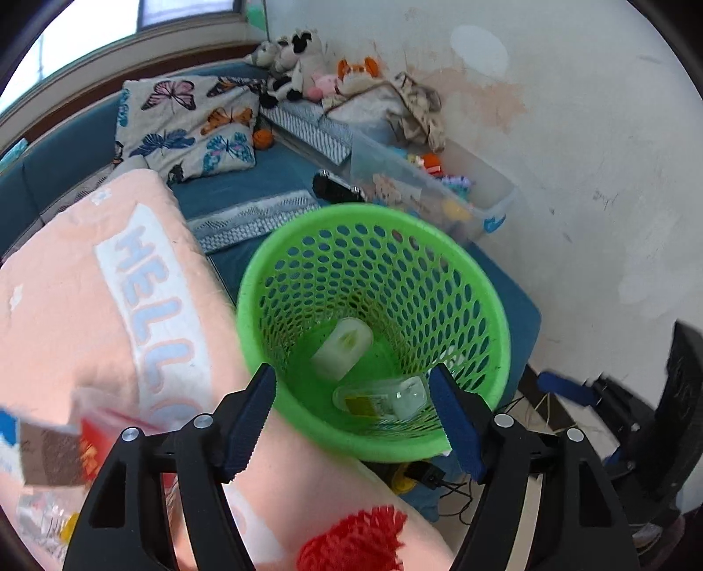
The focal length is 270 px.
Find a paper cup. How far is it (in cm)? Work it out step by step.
Position in the image: (343, 353)
Edges: (322, 377), (363, 321)
Apparent size = √((363 - 322)² + (377 - 321)²) = 69 px
Physical size ≈ 10.9 cm
Distance = focal length × physical size / apparent size = 270 × 10.9 / 69 = 42.7 cm
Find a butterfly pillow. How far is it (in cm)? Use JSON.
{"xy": [189, 128], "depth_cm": 69.3}
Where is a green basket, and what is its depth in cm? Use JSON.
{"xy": [273, 263], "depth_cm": 25.3}
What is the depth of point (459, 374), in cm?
29.2
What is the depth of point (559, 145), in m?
0.46
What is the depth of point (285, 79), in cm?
80.4
